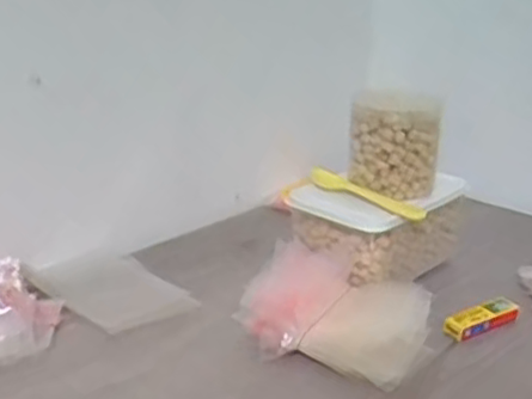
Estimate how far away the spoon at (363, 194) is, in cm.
78.2
